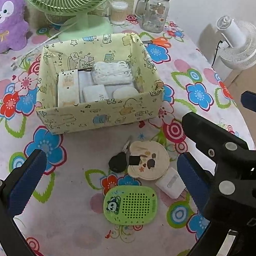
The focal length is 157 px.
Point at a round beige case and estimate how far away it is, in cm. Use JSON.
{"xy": [147, 164], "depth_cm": 25.8}
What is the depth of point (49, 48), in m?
0.280
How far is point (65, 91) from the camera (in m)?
0.305
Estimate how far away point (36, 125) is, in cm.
29.6
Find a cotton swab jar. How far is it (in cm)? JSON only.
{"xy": [118, 12], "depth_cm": 44.5}
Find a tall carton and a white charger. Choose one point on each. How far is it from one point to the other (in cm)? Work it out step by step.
Tall carton: at (68, 90), depth ≈ 30.5 cm
White charger: at (95, 93), depth ≈ 29.8 cm
Difference in the image plane ≈ 5.5 cm
Depth difference = 30.5 - 29.8 = 0.7 cm
Total distance = sqrt(difference in the image plane^2 + depth difference^2) = sqrt(5.5^2 + 0.7^2) = 5.5 cm
